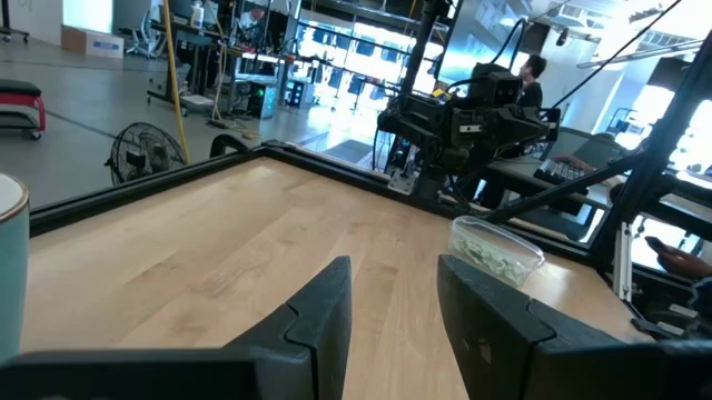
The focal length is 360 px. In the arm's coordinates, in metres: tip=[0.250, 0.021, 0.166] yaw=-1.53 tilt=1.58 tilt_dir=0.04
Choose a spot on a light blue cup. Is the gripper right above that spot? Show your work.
Light blue cup: at (13, 190)
Spot straight below the gripper: below the picture
Gap right in the picture ≈ -0.200 m
Gap up in the picture ≈ 0.099 m
Picture right, in the arm's axes = (cos(yaw), sin(yaw)) = (cos(-1.53), sin(-1.53)) = (0.041, -0.999)
Picture up, in the arm's axes = (-sin(yaw), cos(yaw)) = (0.999, 0.041)
Move = gap right × picture right + gap up × picture up = -0.200 × (0.041, -0.999) + 0.099 × (0.999, 0.041) = (0.091, 0.204) m
Target = tip + move = (0.250, 0.021) + (0.091, 0.204) = (0.341, 0.225) m
Length of the move = √(0.091² + 0.204²) = 0.223 m
Lined up (within 0.02 m)? 0.223 ≥ 0.02, so no
